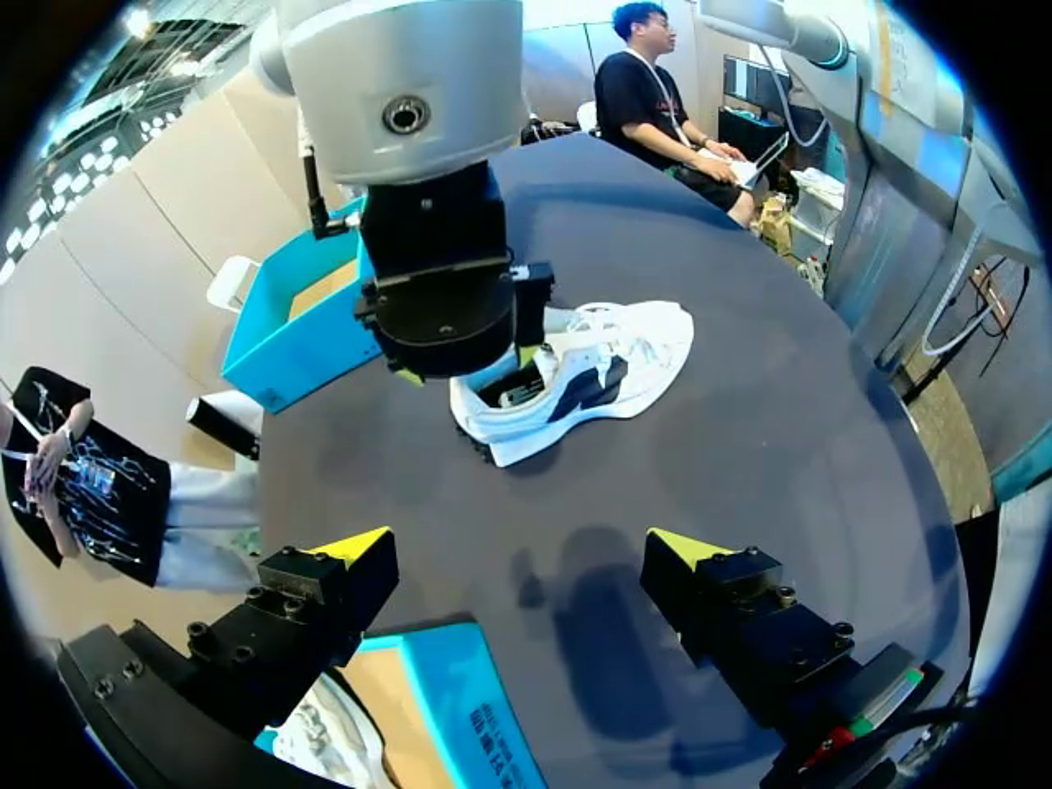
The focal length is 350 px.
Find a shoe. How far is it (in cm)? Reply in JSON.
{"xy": [609, 360], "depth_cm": 32.7}
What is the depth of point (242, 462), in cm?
142.2
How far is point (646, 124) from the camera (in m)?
0.893
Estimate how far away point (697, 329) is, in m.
0.413
